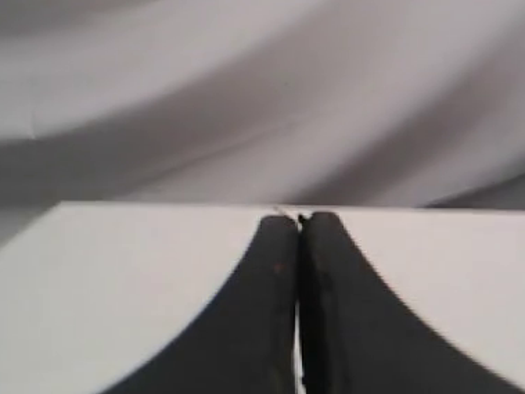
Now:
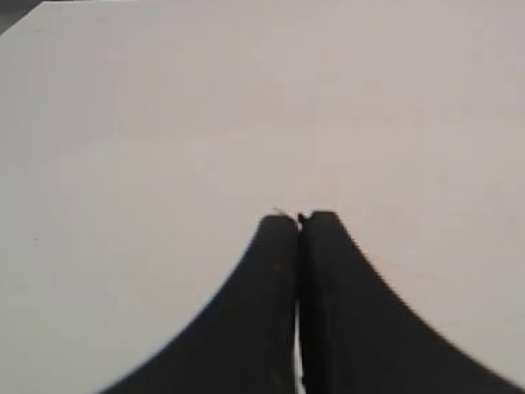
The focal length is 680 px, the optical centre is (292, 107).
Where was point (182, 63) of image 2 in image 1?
[188, 274]
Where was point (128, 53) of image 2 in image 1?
[136, 260]
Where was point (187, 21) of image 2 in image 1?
[197, 230]
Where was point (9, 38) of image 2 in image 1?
[22, 239]
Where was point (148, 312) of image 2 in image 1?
out of view
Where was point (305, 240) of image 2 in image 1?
on the gripper
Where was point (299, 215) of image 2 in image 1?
on the gripper
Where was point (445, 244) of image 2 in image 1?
out of view
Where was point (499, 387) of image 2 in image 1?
on the gripper
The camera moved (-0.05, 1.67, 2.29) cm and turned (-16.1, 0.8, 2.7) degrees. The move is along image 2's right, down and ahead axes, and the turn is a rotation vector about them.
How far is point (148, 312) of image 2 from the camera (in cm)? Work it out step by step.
In image 1: out of view, so can't triangulate
Depth ~ 34.6 cm
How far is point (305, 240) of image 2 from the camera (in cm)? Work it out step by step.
In image 1: it moves with the camera, so can't triangulate
Depth ~ 10.4 cm
